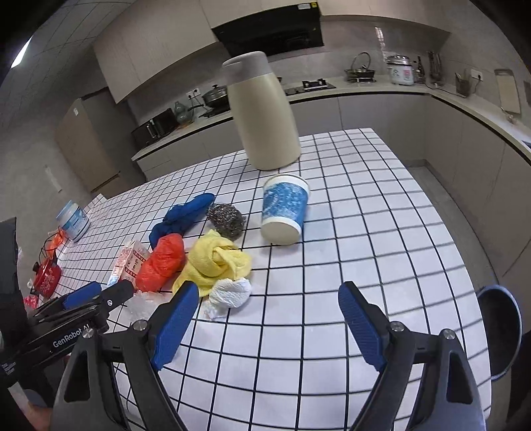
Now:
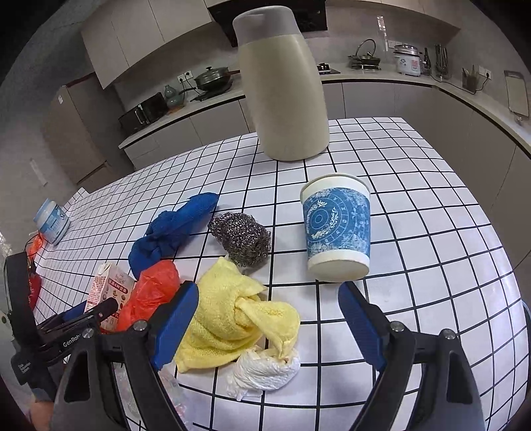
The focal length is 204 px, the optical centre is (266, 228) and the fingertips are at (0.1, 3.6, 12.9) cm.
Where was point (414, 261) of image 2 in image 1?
[344, 231]
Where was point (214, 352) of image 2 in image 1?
[201, 288]
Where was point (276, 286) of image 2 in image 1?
[245, 248]
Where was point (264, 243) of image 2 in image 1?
[239, 221]
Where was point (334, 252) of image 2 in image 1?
[271, 218]
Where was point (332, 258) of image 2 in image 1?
[269, 221]
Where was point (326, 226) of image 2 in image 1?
[270, 204]
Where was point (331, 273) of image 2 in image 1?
[276, 236]
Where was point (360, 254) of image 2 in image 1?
[288, 219]
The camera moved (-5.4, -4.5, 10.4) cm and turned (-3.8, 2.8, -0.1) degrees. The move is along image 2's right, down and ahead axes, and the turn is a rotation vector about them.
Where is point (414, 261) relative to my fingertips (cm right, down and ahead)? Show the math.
Match in image 1: (344, 231)
Lens distortion: too large to triangulate
Depth by eye ≈ 16.1 cm
Right of the camera ≈ 14.7 cm
Down from the camera ≈ 3.2 cm
From the fingertips = (right, down, depth) - fingertips = (14.7, 3.2, 16.1) - (0.1, 3.6, 12.9) = (14.6, -0.4, 3.2) cm
Would the fingertips close on that exact spot? no
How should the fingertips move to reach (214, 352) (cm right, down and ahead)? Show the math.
Match in image 1: (201, 288)
Lens distortion: too large to triangulate
Depth by eye ≈ 14.7 cm
Right of the camera ≈ -4.4 cm
Down from the camera ≈ 10.6 cm
From the fingertips = (right, down, depth) - fingertips = (-4.4, 10.6, 14.7) - (0.1, 3.6, 12.9) = (-4.5, 7.0, 1.8) cm
Would the fingertips close on that exact spot? no
